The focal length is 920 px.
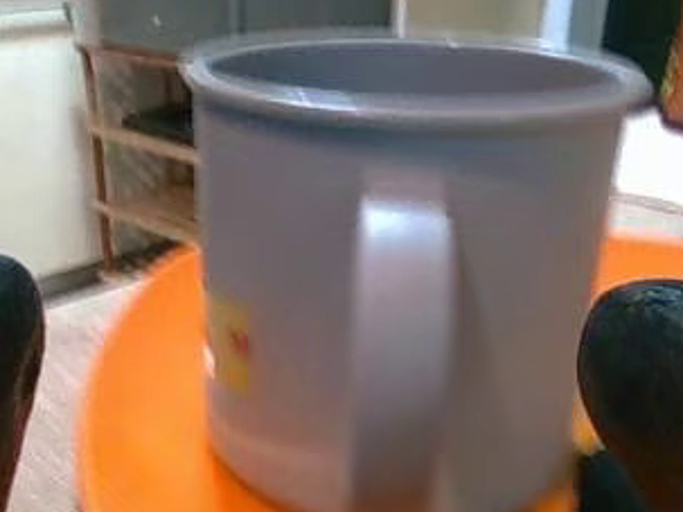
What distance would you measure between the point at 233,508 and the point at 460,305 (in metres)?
0.06

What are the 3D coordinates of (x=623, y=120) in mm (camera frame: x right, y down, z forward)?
(47, -23, 158)

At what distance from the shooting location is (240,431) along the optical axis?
16.9 cm

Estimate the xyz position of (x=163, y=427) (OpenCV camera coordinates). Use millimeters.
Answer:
(-38, 37, 192)

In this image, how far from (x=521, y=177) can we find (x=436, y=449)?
4.4 cm

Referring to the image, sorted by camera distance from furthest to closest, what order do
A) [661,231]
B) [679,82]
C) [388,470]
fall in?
[679,82] > [661,231] > [388,470]

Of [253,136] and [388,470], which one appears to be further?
[253,136]

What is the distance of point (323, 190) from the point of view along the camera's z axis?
14.1 cm

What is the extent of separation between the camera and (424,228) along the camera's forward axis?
0.410ft

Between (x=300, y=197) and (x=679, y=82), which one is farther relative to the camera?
(x=679, y=82)

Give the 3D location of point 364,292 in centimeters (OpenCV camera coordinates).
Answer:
(0.3, 0.5, 12.0)

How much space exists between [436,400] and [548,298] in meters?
0.04

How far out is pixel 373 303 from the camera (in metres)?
0.12

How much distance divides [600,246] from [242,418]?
72 millimetres

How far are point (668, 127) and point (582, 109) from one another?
40.2cm

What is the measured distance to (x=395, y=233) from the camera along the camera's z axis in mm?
124

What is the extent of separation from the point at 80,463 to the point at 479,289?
84 millimetres

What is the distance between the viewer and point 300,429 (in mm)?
157

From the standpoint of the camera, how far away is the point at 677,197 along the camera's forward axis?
40.2cm

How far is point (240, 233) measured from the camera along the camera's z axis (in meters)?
0.15

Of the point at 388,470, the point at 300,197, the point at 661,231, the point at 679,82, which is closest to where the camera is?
the point at 388,470

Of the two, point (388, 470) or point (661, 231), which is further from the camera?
point (661, 231)

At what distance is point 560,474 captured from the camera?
182 mm
